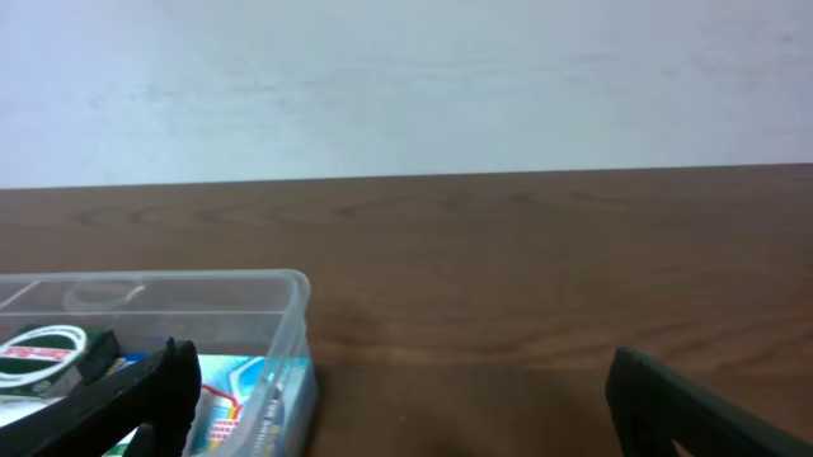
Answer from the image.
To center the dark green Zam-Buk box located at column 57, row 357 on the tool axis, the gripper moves 23.1 cm to the left and 12.1 cm down.
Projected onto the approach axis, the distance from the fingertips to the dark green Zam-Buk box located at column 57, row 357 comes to 13.8 cm.
